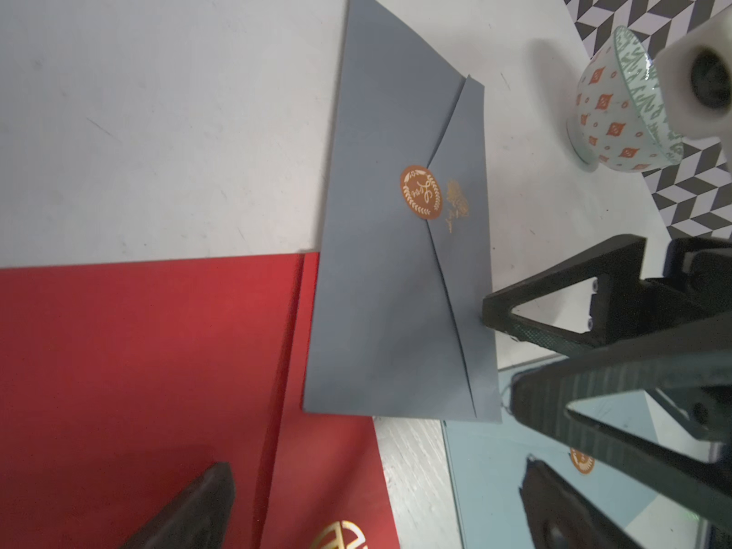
how far should the hand go to the side and up or down to be in front of the round orange seal seen at (x=422, y=193)
A. left 0.035 m / up 0.057 m
B. left 0.035 m / down 0.057 m
C. right 0.035 m / up 0.057 m
D. right 0.035 m / down 0.057 m

C

How far forward along the tool axis does the envelope seen at (x=400, y=353) sit relative to the gripper's fingertips?
A. 0.035 m
B. 0.022 m
C. 0.056 m
D. 0.089 m

C

How much farther forward along the gripper's pointing direction is the patterned bowl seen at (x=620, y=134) than the fingertips?
A. 0.217 m
B. 0.118 m

A

Lateral shift needed to align the end effector with the patterned bowl?
A. left 0.211 m
B. right 0.211 m

B

Would you need to slide right to line up with the envelope seen at (x=400, y=353)?
A. Yes
B. No

A

From the camera's perspective on the wrist, up or down to point at the patterned bowl?
A. up
B. down

A

